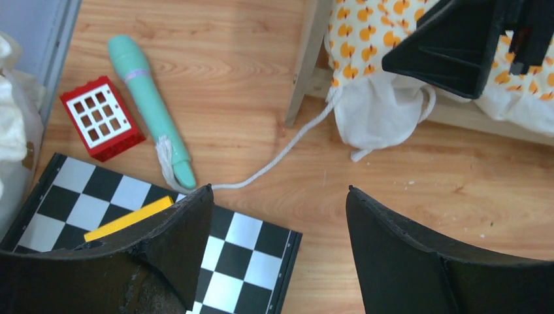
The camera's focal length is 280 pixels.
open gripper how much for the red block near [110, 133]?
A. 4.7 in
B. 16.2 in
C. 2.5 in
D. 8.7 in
C. 2.5 in
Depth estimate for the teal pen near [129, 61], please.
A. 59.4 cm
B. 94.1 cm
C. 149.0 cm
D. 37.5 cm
D. 37.5 cm
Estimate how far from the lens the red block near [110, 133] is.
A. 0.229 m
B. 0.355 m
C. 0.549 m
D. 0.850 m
B. 0.355 m
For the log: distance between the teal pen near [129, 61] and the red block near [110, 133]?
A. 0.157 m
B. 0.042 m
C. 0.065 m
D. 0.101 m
D. 0.101 m
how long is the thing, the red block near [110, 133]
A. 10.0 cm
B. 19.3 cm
A. 10.0 cm
